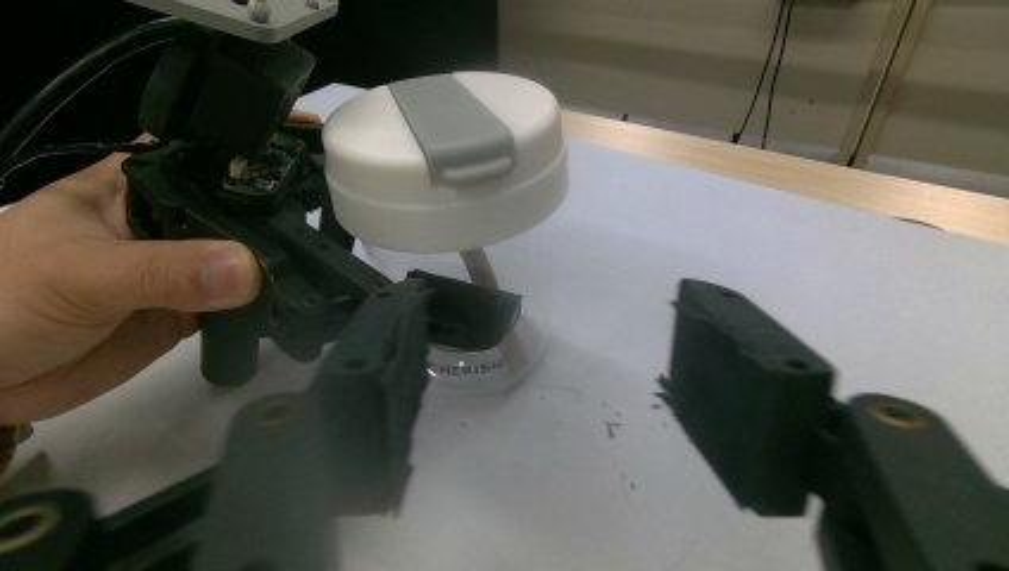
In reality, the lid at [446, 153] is 74 mm wide.
